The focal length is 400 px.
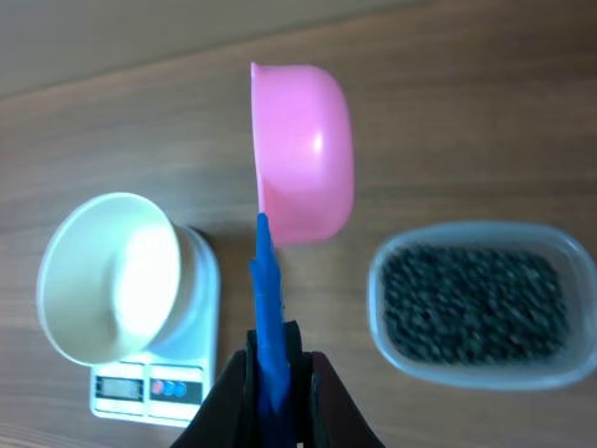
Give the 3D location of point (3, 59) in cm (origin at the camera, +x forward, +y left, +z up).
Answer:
(57.8, 44.1, 24.6)

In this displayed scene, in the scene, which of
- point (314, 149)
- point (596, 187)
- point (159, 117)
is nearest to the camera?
point (314, 149)

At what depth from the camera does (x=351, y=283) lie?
0.413 meters

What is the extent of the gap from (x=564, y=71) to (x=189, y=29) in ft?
1.425

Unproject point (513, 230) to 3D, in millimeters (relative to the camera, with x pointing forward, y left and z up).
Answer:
(313, -163, -5)

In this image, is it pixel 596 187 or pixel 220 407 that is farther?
pixel 596 187

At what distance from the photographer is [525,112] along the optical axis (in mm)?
406

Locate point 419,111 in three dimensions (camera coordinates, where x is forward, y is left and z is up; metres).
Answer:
(0.440, -0.130, 0.121)

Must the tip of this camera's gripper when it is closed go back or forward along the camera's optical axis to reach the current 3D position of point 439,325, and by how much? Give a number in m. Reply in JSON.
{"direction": "forward", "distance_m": 0.227}

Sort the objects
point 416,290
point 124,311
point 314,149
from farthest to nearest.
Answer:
1. point 124,311
2. point 416,290
3. point 314,149

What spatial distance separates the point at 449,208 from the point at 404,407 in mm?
193

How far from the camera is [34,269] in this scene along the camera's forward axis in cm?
54.7

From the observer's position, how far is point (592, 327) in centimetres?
28.8

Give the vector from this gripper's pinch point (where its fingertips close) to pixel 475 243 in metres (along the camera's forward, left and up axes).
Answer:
(0.239, -0.148, 0.019)

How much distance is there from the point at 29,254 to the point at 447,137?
0.572 m

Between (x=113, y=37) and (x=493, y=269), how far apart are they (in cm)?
54.2

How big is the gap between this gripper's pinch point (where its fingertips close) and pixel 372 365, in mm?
318

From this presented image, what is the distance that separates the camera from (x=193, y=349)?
0.419 meters

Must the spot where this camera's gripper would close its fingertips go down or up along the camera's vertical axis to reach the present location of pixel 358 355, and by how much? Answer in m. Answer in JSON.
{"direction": "down", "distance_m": 0.093}

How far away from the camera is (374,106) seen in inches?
17.99

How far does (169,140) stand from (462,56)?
14.49 inches

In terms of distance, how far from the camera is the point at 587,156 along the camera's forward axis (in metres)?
0.380

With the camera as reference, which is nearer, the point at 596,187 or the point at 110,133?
the point at 596,187

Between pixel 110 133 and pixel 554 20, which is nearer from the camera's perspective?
pixel 554 20

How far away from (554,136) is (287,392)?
41.6cm

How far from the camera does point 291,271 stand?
1.429 ft

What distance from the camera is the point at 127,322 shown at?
43.6cm
